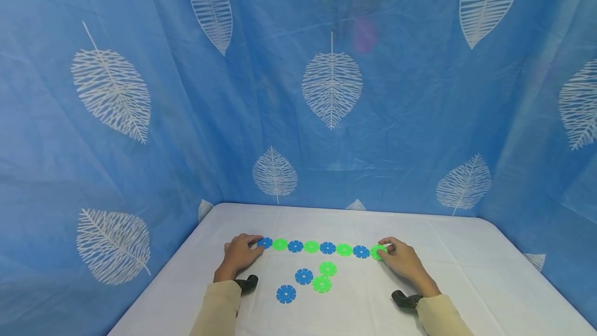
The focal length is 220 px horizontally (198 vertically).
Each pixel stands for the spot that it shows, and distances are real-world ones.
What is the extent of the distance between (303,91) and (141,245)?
0.621 m

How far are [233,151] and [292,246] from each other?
0.395 meters

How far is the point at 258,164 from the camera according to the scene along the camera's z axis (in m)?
0.768

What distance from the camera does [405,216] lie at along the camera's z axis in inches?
31.42

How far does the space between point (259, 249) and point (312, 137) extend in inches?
16.25

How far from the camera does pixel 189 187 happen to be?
0.729 m

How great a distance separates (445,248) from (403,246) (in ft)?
0.552

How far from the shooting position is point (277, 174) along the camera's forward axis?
78.2 cm

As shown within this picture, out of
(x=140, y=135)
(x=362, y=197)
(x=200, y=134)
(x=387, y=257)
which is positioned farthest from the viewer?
(x=362, y=197)

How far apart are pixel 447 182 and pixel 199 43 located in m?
0.857

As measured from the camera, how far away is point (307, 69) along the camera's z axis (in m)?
0.589

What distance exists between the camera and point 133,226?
0.533m

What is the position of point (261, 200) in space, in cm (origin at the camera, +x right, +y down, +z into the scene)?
(-13.8, 14.1, 86.0)

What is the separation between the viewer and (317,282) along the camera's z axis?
0.560m

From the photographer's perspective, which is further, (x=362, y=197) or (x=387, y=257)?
(x=362, y=197)

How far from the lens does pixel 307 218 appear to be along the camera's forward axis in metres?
0.803

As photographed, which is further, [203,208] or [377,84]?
[203,208]

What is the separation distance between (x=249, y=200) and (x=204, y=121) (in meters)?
0.370

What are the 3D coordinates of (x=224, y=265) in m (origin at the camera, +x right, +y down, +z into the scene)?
(-0.185, 0.279, 0.563)

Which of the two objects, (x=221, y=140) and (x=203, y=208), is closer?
(x=221, y=140)

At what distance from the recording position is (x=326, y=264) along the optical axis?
605 millimetres

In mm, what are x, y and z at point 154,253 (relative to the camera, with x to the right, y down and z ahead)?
(-384, 256, 592)

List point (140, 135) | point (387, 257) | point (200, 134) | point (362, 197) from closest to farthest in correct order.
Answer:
1. point (140, 135)
2. point (387, 257)
3. point (200, 134)
4. point (362, 197)
